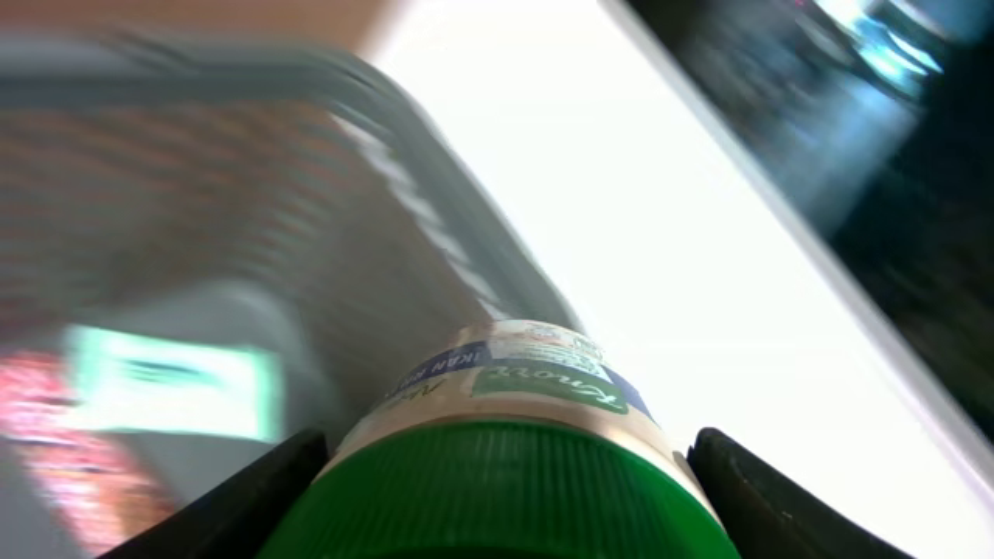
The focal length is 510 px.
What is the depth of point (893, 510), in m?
0.554
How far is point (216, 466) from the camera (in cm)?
38.2
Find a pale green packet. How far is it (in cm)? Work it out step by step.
Pixel: (157, 385)
Edges: (171, 431), (177, 342)
Span in the image = √((177 − 171)² + (431 − 342)²) = 89 px
Actual span ≈ 7.3 cm
Depth = focal length × actual span / span in the image = 510 × 7.3 / 89 = 41.8 cm
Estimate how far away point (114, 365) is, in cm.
37.4
